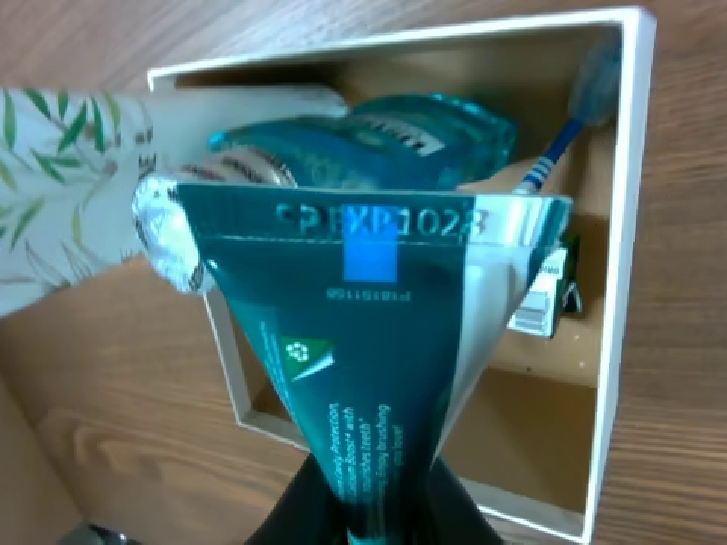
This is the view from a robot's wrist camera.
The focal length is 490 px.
In this photo, does the leaf-print packet located at 11,167 lie less than 0.2 meters from the point the shot was taken from? Yes or no?
Answer:
Yes
Say which is more distant from the camera: pixel 85,389 or pixel 552,339.
Answer:
pixel 85,389
distance camera pixel 112,53
[m] Number only.
Answer:
0.367
Estimate the distance that separates the leaf-print packet located at 11,167 and pixel 635,362. [m] Number only.
Answer:
0.272
camera to pixel 708,171 distance pls
[m] Number only.
Answer:
0.202
Tell me the distance between the camera and pixel 635,362. [m] Number only.
Answer:
0.249
